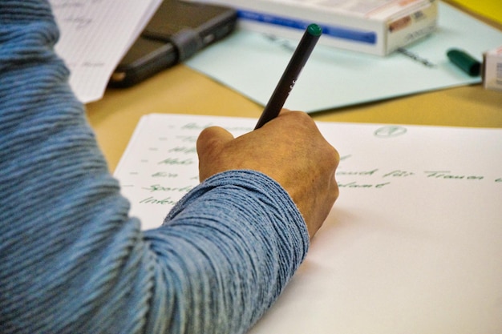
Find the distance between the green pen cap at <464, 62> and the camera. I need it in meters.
0.880 m

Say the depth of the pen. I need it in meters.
0.690 m

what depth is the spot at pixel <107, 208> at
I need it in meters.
0.513 m

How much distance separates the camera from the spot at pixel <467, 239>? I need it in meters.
0.657 m

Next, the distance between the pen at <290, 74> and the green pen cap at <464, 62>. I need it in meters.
0.254 m

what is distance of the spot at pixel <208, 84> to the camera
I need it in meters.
0.927 m

